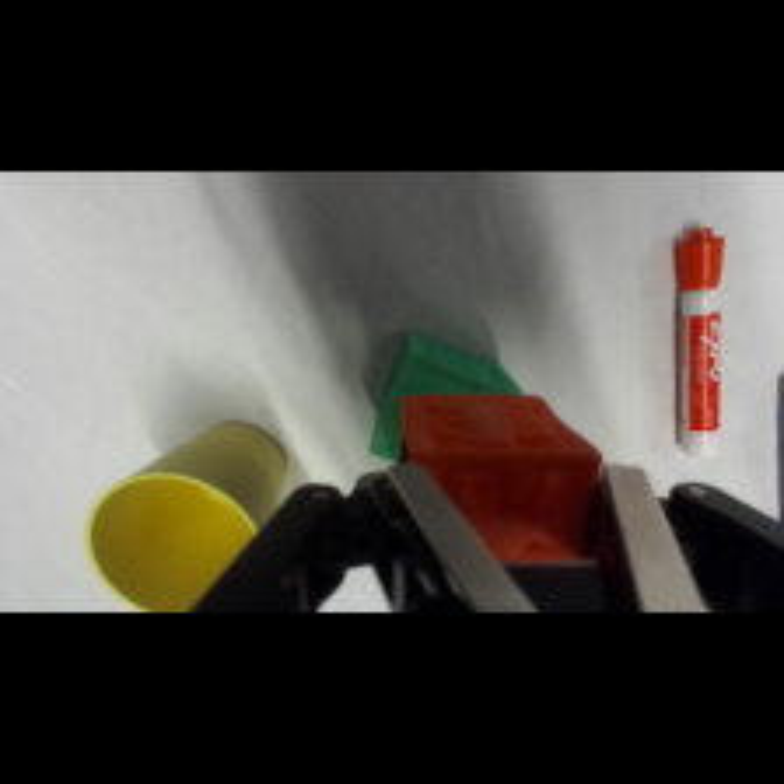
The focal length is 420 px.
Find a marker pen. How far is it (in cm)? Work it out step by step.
Position in the image: (701, 257)
Opposite edges: (701, 232), (701, 453)
Span in the image = 453 - 232 = 221 px
Physical span ≈ 12.0 cm
Depth = focal length · physical span / span in the image = 420 · 12.0 / 221 = 22.8 cm
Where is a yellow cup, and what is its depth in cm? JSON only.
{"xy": [162, 537], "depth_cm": 22.8}
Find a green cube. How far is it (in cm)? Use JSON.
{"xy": [425, 365], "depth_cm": 19.3}
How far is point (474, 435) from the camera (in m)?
0.127
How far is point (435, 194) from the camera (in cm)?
21.8
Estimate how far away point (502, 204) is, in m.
0.218
